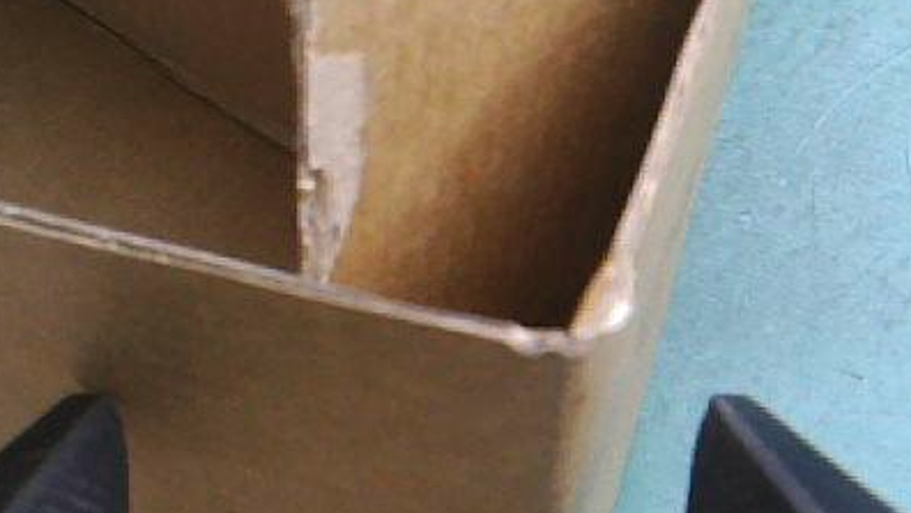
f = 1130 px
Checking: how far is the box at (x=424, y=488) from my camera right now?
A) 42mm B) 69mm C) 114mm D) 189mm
C

